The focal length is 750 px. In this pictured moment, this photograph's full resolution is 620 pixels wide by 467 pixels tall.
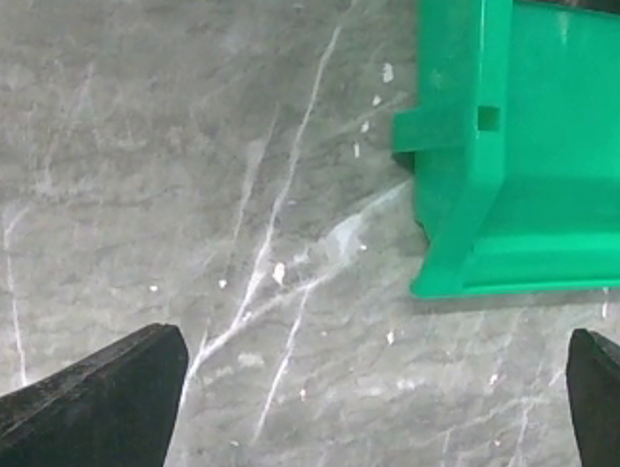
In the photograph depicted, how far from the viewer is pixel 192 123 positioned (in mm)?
264

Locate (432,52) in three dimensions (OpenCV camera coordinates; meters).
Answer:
(0.042, -0.062, 0.257)

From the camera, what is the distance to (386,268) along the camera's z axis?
280mm

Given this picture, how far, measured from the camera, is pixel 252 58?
26.6 cm

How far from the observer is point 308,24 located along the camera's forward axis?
269mm

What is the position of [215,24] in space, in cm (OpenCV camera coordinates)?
(-3.1, -7.1, 26.3)

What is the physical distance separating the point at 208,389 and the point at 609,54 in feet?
0.66

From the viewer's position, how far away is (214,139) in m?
0.27

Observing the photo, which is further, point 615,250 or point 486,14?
point 615,250

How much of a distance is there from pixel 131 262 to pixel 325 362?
0.08 m

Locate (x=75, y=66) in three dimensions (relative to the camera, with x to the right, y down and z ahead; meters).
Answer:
(-0.075, -0.054, 0.255)

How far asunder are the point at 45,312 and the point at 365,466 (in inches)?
4.99

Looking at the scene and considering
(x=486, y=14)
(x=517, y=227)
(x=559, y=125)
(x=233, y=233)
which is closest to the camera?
(x=486, y=14)

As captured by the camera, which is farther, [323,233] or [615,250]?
[323,233]

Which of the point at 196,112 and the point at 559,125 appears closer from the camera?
the point at 196,112

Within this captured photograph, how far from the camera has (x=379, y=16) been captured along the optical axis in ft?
0.90

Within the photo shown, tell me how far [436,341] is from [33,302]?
0.468 ft

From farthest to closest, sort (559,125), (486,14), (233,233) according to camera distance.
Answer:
(559,125), (233,233), (486,14)

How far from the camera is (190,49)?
0.26m

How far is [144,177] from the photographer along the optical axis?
0.858ft

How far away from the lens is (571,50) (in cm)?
28.9

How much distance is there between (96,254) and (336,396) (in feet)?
0.32

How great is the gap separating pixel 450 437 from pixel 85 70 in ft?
0.61
